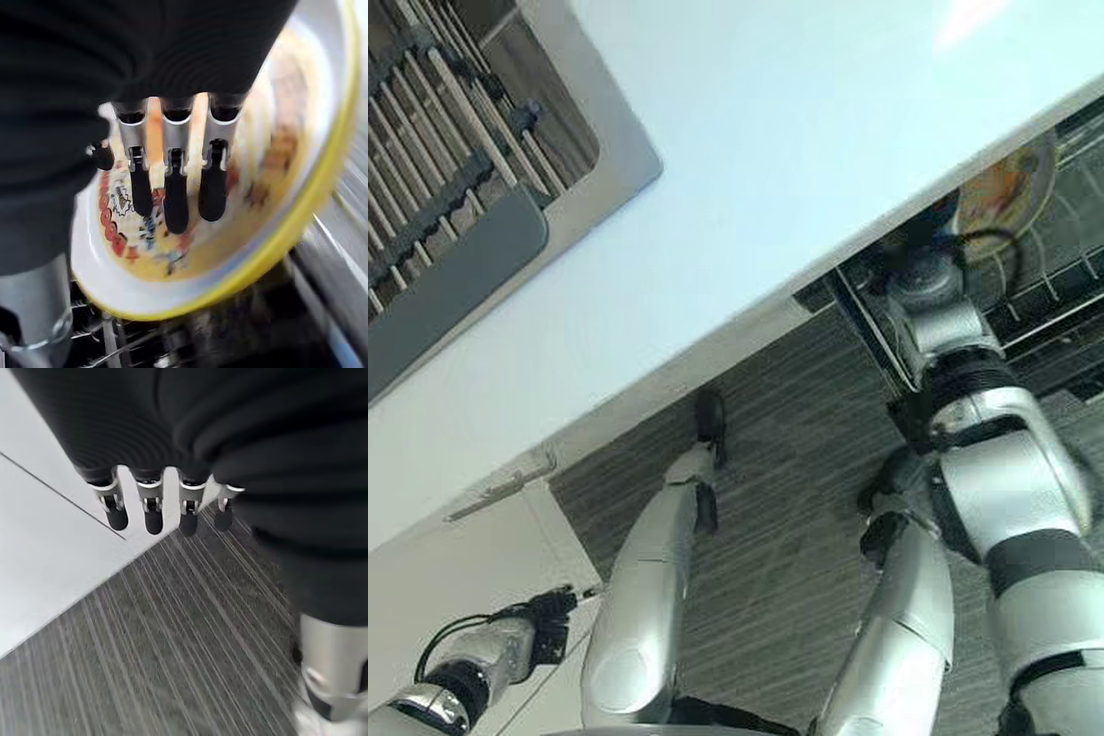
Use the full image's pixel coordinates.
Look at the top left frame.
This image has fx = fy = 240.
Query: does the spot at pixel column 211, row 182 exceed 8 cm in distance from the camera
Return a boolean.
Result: true
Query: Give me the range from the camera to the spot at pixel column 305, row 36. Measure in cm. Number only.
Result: 14.9
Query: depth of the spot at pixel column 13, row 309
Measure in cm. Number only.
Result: 6.7
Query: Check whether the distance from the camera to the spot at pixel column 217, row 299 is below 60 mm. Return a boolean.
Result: false
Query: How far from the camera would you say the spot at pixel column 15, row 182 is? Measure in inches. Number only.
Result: 1.9
